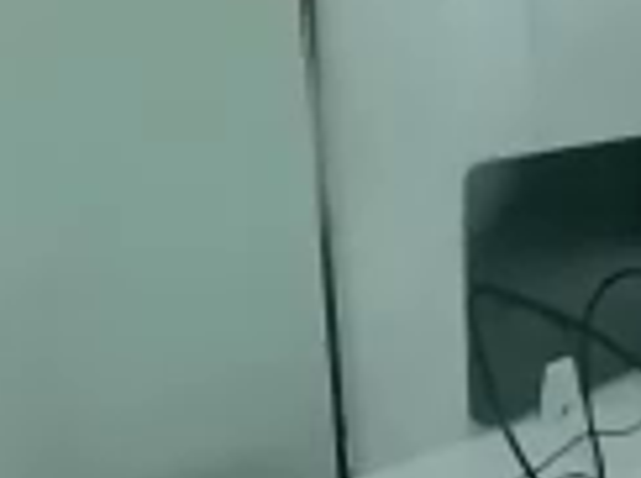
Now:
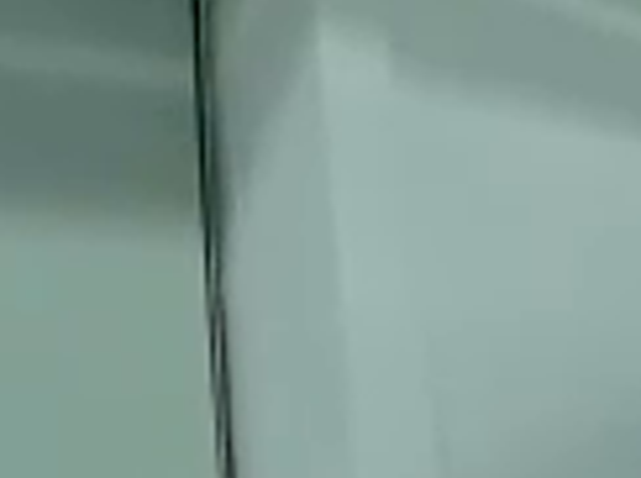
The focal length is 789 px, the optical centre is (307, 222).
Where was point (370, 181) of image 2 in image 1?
out of view
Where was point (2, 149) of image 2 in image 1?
out of view
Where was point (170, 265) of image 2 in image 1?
out of view
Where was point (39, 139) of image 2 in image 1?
out of view
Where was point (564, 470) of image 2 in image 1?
out of view
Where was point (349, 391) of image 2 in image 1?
out of view
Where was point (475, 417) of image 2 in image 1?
out of view
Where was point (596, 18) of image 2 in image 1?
out of view
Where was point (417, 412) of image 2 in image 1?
out of view
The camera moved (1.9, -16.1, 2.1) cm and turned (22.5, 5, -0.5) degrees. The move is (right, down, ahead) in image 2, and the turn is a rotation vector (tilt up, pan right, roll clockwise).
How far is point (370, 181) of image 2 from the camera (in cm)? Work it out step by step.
In image 1: out of view, so can't triangulate
Depth ≈ 78.3 cm
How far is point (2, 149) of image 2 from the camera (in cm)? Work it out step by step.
In image 1: out of view, so can't triangulate
Depth ≈ 80.4 cm
